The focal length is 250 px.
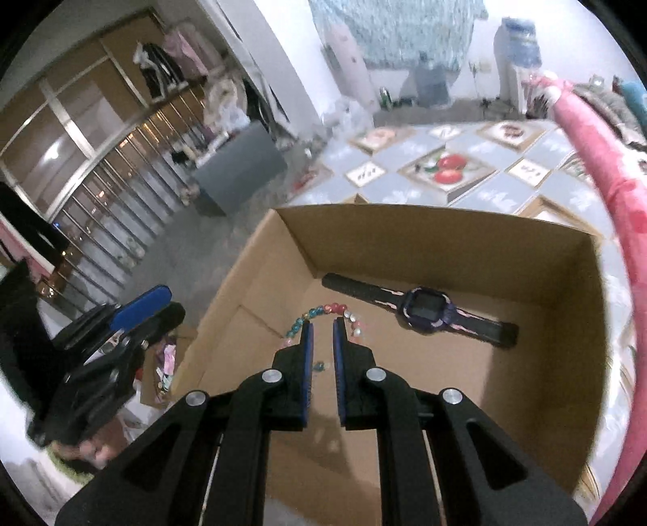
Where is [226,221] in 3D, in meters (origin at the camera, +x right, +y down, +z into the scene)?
(-0.629, -0.312, 1.566)

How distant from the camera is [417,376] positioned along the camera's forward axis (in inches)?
8.09

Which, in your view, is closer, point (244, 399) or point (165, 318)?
point (244, 399)

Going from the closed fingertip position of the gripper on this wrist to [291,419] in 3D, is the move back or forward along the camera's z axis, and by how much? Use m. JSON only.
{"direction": "back", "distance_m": 0.064}

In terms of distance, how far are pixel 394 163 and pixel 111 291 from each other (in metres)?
2.569

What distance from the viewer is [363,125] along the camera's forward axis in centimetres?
154.9

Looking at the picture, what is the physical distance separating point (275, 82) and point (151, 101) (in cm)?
138.5

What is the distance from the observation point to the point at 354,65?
1.416m

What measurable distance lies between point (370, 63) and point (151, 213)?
241.3cm

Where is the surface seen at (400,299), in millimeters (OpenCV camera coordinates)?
(85, 33, 253)

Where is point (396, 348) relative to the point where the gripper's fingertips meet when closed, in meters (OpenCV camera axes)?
(0.074, 0.043, 0.102)

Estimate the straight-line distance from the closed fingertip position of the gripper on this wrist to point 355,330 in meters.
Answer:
0.139

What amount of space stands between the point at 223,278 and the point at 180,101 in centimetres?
213.1

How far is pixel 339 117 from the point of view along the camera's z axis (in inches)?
60.83

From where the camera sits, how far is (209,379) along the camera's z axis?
204mm

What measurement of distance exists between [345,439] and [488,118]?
187.5cm

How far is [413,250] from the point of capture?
220 millimetres

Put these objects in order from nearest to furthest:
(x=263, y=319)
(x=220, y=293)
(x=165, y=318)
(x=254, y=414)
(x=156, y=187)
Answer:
(x=254, y=414) → (x=165, y=318) → (x=220, y=293) → (x=263, y=319) → (x=156, y=187)

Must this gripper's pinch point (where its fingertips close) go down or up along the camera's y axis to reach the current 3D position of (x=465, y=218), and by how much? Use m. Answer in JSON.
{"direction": "up", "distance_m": 0.074}

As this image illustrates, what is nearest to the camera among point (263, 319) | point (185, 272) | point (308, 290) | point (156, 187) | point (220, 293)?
point (220, 293)

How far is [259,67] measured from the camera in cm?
135.1

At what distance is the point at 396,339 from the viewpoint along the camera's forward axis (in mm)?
236

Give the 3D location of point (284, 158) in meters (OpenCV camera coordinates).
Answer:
(-0.275, -0.839, 1.773)

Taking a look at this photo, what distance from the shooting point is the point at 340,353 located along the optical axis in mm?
94

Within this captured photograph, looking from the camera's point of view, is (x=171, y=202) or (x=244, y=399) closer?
(x=244, y=399)

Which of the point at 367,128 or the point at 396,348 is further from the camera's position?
the point at 367,128

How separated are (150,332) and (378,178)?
39.4 cm
